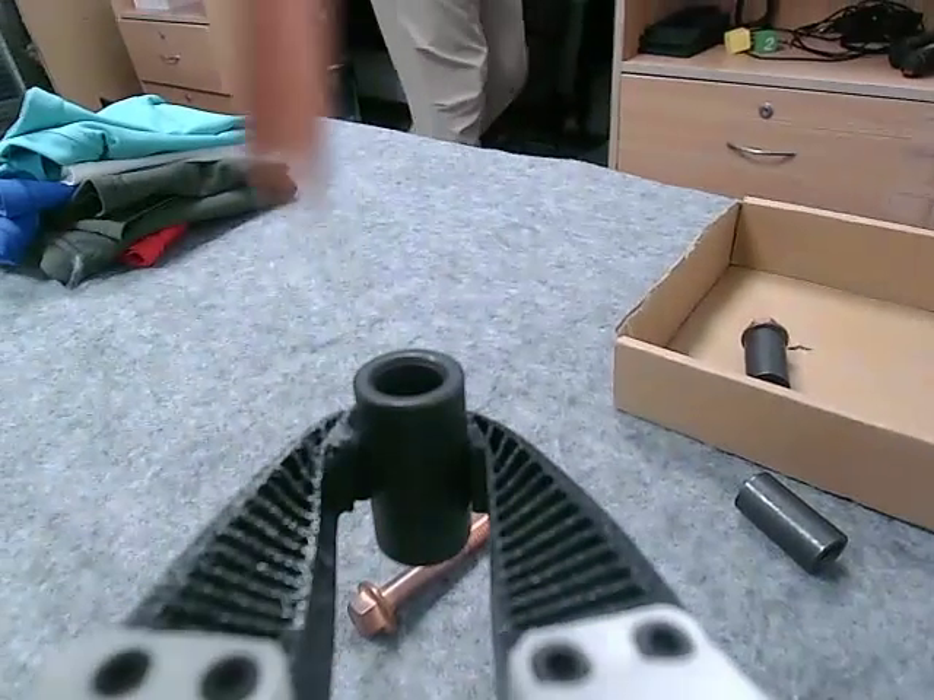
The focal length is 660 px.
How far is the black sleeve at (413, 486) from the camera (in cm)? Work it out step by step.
Physical span ≈ 4.2 cm
Endpoints: (402, 350), (420, 565)
Span in the image = √((420 − 402)² + (565 − 350)²) = 216 px
Depth = focal length × physical span / span in the image = 660 × 4.2 / 216 = 12.8 cm
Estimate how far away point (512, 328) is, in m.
0.362
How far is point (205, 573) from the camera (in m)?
0.087
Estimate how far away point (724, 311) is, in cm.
35.3
